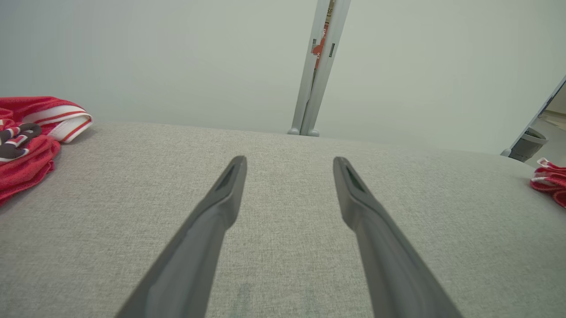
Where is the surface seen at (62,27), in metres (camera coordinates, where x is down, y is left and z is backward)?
(-0.281, 0.497, -0.452)

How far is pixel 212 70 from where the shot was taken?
1.831ft

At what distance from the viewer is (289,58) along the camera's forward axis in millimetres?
570

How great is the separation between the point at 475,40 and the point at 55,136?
98.4 centimetres

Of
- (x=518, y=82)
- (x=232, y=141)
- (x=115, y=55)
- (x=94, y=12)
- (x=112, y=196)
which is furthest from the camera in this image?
(x=518, y=82)

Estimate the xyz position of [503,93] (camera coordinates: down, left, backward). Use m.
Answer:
(-0.212, -0.801, -0.742)

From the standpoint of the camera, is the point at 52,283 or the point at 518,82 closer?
the point at 52,283

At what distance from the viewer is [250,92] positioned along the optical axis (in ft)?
1.985

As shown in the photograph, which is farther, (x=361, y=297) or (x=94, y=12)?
(x=94, y=12)

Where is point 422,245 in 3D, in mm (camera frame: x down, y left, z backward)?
(96, -141, -213)

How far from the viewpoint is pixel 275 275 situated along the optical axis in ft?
0.550

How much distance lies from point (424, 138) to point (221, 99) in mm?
745

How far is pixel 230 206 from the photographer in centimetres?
7.9

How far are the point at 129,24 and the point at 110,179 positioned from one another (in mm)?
440

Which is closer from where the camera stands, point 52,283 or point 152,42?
point 52,283

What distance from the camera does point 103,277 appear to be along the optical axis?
0.481 ft

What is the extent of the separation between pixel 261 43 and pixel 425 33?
0.456 metres

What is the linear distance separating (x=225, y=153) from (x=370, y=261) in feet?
0.836

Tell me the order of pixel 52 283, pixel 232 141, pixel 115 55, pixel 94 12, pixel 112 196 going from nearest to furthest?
pixel 52 283, pixel 112 196, pixel 232 141, pixel 94 12, pixel 115 55

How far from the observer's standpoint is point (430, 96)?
0.705m

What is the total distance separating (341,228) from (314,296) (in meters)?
0.073

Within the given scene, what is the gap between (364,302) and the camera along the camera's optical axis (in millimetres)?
162

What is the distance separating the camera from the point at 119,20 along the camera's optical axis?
0.466 m
